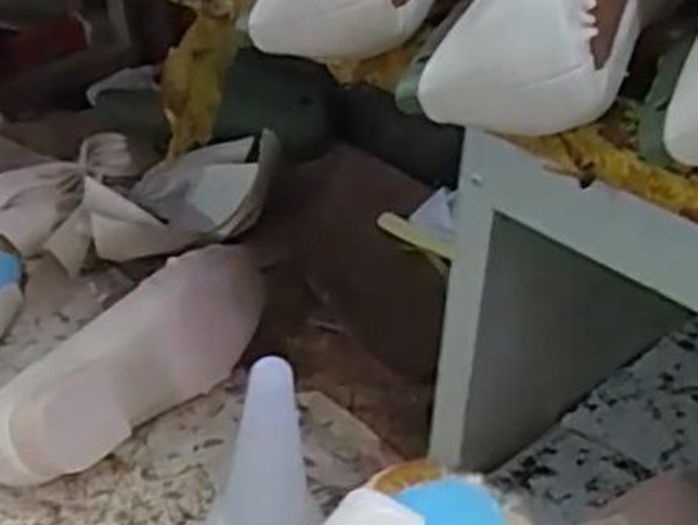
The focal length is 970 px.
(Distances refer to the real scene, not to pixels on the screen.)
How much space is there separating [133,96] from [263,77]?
196mm

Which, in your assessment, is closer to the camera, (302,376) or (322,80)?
(302,376)

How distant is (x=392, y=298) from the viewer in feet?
2.412

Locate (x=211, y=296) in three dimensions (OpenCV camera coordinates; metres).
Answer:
(-0.092, 0.023, 0.649)

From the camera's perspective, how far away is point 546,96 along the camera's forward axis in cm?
31.8

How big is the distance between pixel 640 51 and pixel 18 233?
0.553 m

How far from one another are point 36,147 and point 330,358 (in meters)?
0.452

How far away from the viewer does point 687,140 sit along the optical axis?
0.294m

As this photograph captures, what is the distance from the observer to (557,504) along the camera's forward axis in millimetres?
571

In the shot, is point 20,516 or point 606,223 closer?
point 606,223

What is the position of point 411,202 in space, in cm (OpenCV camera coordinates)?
(5.3, -5.1, 81.7)

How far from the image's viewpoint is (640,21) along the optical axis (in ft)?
1.193

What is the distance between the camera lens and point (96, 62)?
1039 millimetres

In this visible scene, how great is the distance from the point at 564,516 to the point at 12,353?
1.273 feet

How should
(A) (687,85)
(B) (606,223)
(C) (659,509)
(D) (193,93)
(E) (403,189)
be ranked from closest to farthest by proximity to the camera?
1. (A) (687,85)
2. (B) (606,223)
3. (C) (659,509)
4. (D) (193,93)
5. (E) (403,189)

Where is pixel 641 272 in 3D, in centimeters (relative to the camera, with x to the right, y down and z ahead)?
(12.5, 0.4, 41.5)

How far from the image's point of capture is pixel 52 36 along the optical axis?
3.497 ft

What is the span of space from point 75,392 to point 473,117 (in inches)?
12.51

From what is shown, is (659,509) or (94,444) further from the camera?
(94,444)

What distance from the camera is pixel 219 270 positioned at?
0.657 meters

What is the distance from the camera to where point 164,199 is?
0.846 meters

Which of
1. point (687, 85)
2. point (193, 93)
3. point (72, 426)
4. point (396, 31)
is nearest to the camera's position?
point (687, 85)

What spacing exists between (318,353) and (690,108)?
17.41 inches
